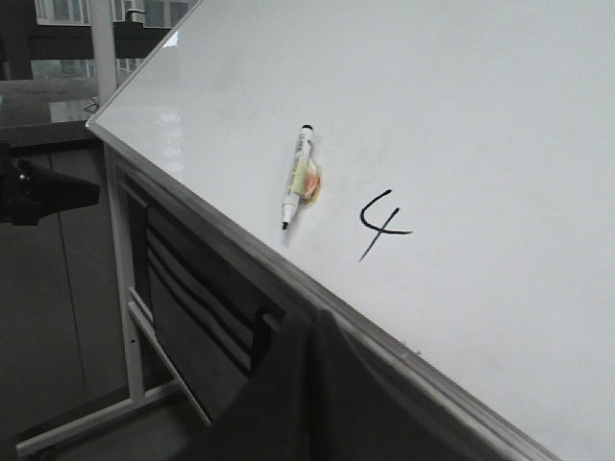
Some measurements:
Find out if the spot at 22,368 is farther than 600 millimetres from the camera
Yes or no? Yes.
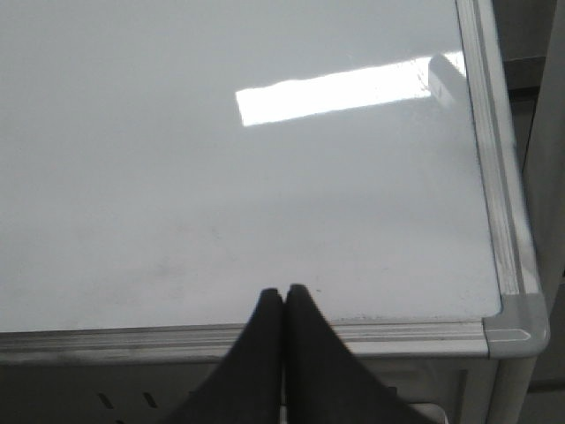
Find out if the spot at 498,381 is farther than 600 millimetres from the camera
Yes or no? No.
